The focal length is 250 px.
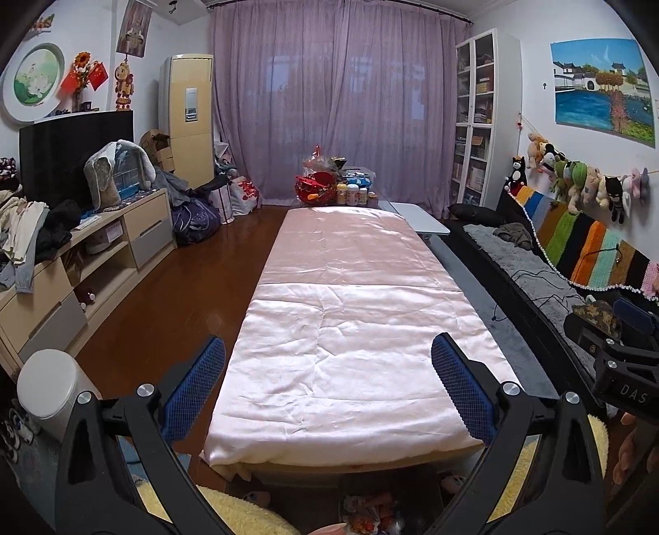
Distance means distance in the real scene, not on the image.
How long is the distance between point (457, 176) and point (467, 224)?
85.4 centimetres

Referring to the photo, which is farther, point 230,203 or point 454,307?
point 230,203

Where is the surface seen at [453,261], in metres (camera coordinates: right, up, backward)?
(0.847, 0.028, -1.606)

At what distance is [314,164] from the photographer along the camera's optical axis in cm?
140.1

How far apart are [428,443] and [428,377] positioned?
0.409 feet

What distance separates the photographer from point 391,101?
6.736 feet

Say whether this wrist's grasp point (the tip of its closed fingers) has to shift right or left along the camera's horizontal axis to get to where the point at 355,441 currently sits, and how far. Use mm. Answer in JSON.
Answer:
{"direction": "right", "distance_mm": 35}

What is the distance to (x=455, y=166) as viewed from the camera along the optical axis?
7.400ft

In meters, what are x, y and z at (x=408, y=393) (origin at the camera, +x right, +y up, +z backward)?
(0.126, -0.207, -0.358)

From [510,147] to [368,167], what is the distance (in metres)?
1.405

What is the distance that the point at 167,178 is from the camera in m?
1.607

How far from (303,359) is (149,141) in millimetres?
2193

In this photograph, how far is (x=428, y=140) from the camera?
7.312 ft

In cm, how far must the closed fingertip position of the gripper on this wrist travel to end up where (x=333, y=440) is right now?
25.7

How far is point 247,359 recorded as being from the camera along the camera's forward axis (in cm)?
41.1

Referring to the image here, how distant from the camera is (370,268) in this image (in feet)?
2.300

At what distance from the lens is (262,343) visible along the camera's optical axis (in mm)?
448

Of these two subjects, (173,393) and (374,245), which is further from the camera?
(374,245)

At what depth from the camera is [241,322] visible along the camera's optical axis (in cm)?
107.7

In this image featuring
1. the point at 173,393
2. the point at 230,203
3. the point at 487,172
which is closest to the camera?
the point at 173,393

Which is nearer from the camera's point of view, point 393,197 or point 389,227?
point 389,227

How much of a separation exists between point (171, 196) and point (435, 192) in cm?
248.9

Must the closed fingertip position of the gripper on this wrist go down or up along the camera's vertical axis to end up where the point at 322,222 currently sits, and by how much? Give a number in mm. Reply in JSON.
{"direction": "up", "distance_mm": 205}

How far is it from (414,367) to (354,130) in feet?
7.679

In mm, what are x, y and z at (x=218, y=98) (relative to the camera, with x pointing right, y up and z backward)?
(-1122, 1670, -1967)

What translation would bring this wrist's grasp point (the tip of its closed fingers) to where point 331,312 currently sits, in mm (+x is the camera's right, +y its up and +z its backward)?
(4, -66, -407)

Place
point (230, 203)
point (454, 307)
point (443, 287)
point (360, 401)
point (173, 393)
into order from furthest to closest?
1. point (230, 203)
2. point (443, 287)
3. point (454, 307)
4. point (360, 401)
5. point (173, 393)
